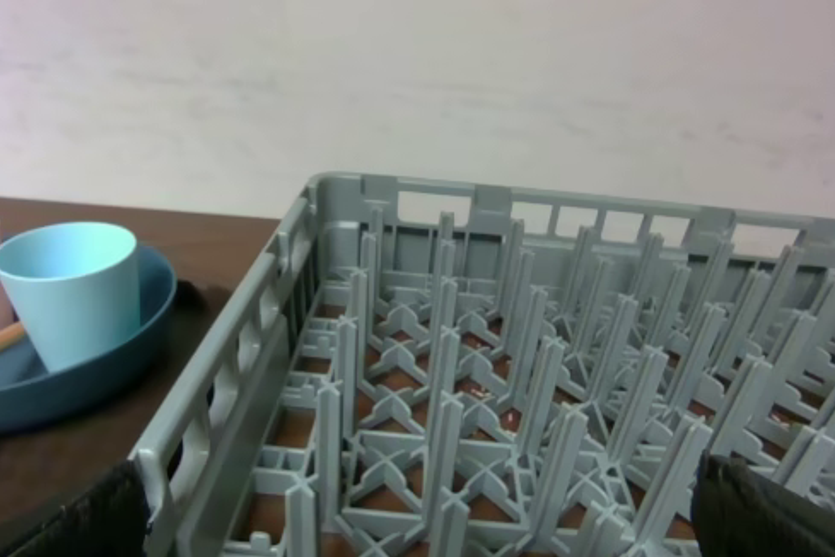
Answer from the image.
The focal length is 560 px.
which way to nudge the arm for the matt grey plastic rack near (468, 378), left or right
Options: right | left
right
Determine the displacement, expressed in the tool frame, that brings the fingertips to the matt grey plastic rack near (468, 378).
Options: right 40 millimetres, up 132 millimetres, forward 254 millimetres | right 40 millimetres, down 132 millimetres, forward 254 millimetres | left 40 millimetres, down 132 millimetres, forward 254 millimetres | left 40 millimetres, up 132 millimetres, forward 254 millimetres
right 40 millimetres, down 132 millimetres, forward 254 millimetres
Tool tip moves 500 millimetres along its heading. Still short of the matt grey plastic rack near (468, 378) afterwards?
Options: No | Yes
No
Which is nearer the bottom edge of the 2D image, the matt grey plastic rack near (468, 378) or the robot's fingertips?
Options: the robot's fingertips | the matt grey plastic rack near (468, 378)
the robot's fingertips
